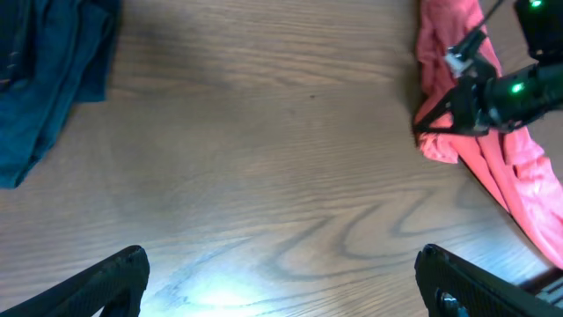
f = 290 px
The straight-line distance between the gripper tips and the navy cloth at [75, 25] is 10.9 inches.
